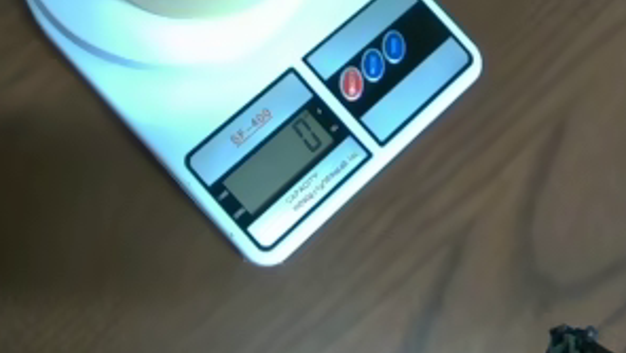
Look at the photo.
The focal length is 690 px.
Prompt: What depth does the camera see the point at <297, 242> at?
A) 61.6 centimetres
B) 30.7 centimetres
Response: B

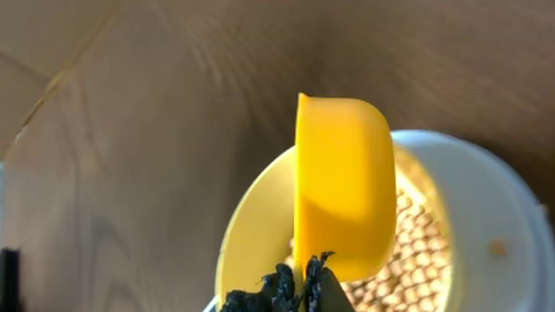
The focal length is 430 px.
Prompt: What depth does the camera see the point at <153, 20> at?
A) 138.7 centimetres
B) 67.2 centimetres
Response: B

